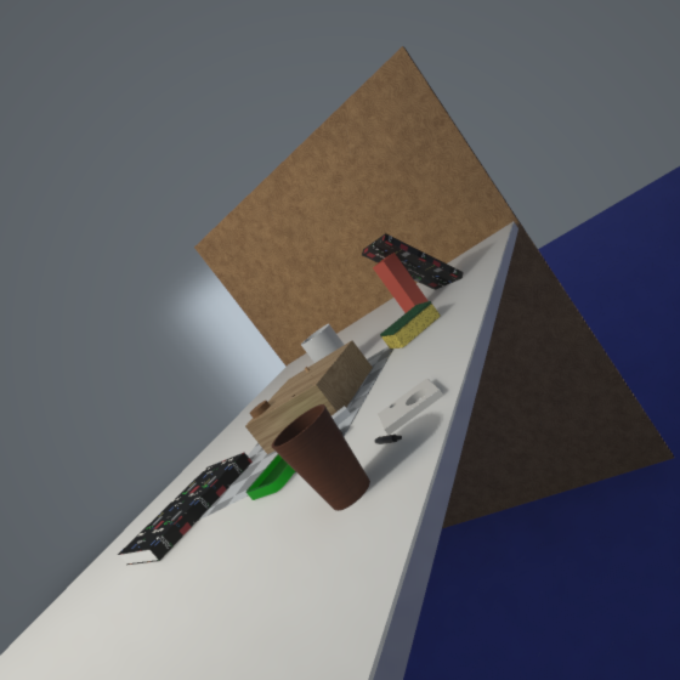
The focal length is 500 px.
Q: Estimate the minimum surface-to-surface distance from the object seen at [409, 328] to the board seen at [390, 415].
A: 0.275 metres.
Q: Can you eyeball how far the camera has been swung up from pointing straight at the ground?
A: 82 deg.
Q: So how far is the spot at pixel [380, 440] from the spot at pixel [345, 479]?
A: 0.102 metres.
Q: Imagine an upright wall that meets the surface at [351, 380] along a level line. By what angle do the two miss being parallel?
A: 0 deg.
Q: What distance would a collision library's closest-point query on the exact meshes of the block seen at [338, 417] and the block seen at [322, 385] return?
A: 0.010 metres.
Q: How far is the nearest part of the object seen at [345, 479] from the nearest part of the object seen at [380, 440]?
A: 0.055 metres.
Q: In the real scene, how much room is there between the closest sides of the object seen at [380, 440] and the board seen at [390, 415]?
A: 0.010 metres.
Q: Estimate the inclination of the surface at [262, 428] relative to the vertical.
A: 0 deg.
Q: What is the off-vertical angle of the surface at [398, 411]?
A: 90 deg.
